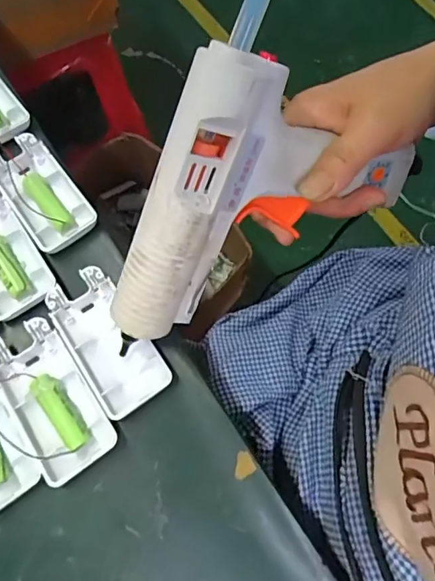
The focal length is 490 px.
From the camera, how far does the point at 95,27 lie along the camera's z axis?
0.715 metres

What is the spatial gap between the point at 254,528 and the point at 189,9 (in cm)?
141.0

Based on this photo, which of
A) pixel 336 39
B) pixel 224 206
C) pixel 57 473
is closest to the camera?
pixel 224 206

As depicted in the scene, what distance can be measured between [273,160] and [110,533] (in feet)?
0.767

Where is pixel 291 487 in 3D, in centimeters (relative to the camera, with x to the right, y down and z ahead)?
(5.6, 14.7, 40.1)

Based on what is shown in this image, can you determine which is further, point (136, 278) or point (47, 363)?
point (47, 363)

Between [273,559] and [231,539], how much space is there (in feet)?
0.085

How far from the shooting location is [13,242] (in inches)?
13.51

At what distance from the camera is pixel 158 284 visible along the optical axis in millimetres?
276

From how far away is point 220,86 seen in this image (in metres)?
0.221

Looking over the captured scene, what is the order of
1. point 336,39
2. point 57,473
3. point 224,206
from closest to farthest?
point 224,206 → point 57,473 → point 336,39

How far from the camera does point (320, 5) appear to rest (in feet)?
4.458

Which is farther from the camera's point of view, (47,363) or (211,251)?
(47,363)

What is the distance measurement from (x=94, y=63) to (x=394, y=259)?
618 millimetres

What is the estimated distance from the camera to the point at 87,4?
2.193ft

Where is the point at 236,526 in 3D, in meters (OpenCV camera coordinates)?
(0.011, 0.136, 0.311)

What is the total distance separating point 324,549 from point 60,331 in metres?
0.233

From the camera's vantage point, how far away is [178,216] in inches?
10.00

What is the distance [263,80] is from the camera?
0.227m

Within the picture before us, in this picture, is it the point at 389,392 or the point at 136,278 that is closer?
the point at 136,278

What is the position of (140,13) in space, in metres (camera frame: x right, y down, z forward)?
(-0.247, -0.884, 1.447)

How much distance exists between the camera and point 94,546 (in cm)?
30.2

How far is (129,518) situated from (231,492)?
6.2cm
